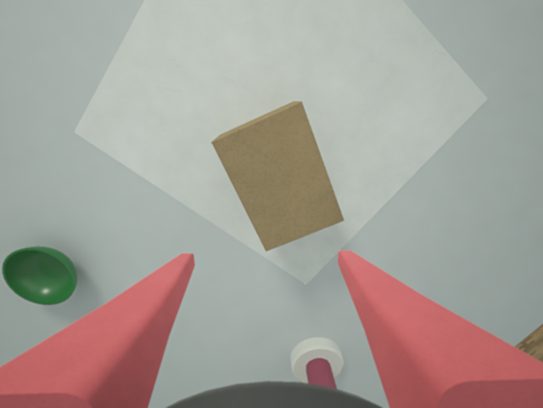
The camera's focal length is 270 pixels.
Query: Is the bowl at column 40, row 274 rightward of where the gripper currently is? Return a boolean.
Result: False
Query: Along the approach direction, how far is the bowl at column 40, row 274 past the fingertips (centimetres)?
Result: 22.0 cm
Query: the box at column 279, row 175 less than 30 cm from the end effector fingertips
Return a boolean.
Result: True
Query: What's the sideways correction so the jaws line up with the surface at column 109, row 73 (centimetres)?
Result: 17.7 cm to the left
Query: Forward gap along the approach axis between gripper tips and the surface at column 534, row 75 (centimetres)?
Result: 23.9 cm
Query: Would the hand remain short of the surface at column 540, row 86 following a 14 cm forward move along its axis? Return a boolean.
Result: True
